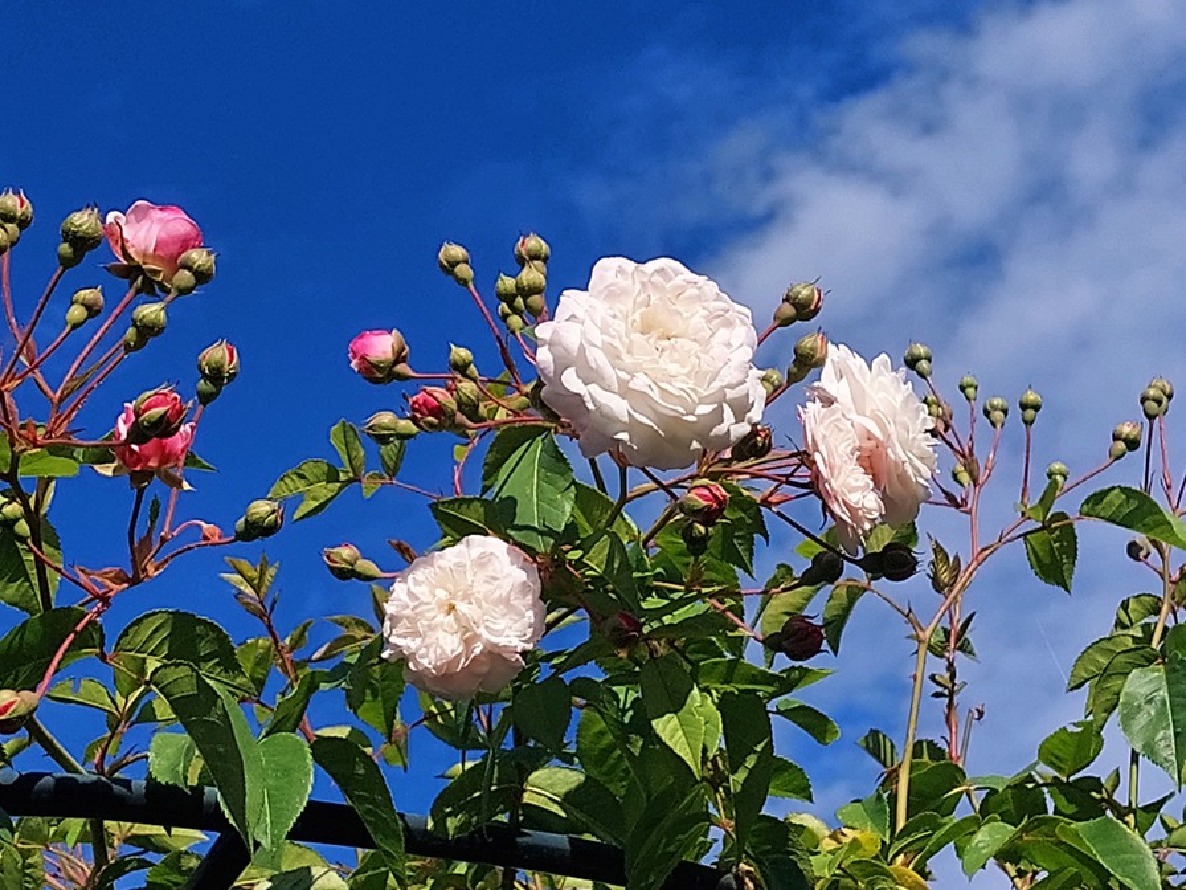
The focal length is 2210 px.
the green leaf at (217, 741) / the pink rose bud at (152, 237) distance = 0.15 m.
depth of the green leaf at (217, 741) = 0.50 m.
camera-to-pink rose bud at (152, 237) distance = 0.59 m.
